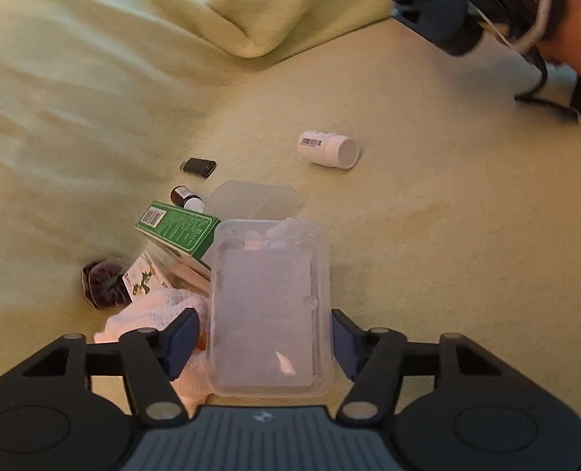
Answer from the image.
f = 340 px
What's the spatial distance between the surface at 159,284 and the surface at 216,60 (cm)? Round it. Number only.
41
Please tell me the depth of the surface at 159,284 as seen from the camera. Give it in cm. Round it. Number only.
25
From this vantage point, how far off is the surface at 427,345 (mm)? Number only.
92
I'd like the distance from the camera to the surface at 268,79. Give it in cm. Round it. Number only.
48
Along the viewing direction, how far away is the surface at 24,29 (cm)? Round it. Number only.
24
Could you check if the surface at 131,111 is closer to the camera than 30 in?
Yes
